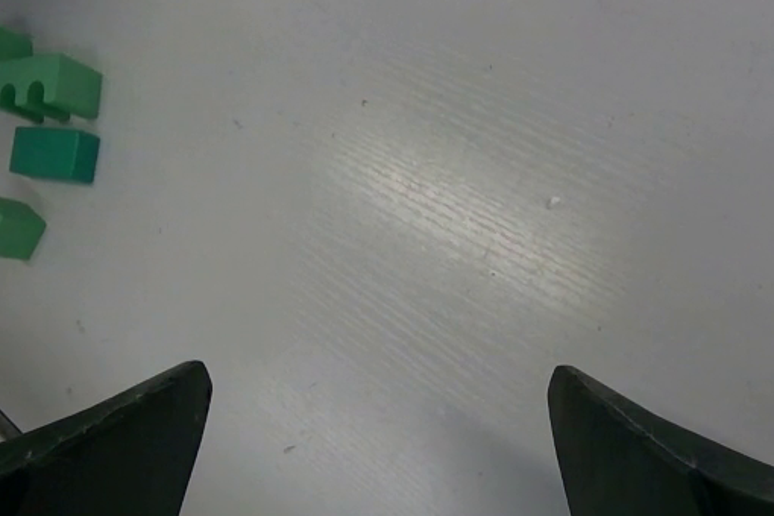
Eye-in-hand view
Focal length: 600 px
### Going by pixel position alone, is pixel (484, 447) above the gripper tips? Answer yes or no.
No.

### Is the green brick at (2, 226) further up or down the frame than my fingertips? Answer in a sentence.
The green brick at (2, 226) is further up in the frame.

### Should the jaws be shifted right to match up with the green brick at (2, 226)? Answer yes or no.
No

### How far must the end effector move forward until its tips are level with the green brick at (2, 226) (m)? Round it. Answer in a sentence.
Ignoring sideways offset, the green brick at (2, 226) is ahead of the fingertips along the tool axis by 0.18 m.

